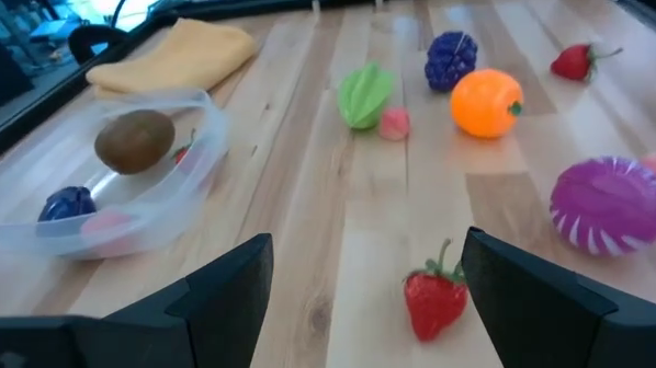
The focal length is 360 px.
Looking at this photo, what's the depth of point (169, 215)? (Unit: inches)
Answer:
Around 10 inches.
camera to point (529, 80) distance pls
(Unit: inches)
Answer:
Around 14 inches.
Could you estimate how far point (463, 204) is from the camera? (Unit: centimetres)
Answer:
Around 25 centimetres.
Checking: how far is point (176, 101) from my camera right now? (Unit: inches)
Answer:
Around 13 inches.
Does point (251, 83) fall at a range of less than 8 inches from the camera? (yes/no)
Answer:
No.
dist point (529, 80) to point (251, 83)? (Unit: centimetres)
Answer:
Around 31 centimetres.
